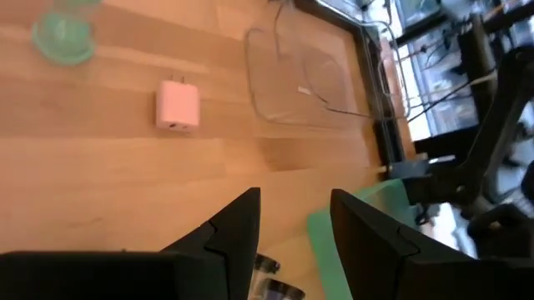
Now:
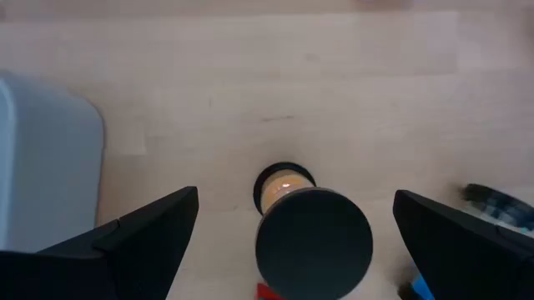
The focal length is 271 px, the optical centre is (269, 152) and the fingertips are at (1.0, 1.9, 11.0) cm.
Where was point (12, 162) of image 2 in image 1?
out of view
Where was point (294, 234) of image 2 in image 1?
out of view
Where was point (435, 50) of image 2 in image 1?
[210, 163]
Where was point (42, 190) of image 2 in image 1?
out of view
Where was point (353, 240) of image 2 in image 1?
out of view
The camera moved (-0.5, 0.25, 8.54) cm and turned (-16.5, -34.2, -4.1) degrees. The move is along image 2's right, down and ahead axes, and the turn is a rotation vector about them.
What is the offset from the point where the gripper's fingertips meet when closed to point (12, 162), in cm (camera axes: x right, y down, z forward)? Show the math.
Same point in image 1: out of view, so can't triangulate
Depth ≈ 11.0 cm
Right of the camera ≈ -10.6 cm
Down from the camera ≈ 0.4 cm
Offset = (right, down, depth) - fingertips = (-10.6, 0.4, 11.0) - (1.0, 1.9, 11.0) = (-11.6, -1.5, 0.0) cm
Between the fingers? no
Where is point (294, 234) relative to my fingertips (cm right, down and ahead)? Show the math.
Same point in image 1: out of view, so can't triangulate
Depth ≈ 10.6 cm
Right of the camera = (x - centre x) × depth / focal length = (294 - 269) × 10.6 / 271 = 1.0 cm
Down from the camera = (y - centre y) × depth / focal length = (234 - 152) × 10.6 / 271 = 3.2 cm
Offset = (right, down, depth) - fingertips = (1.0, 3.2, 10.6) - (1.0, 1.9, 11.0) = (0.0, 1.3, -0.4) cm
Between the fingers? maybe
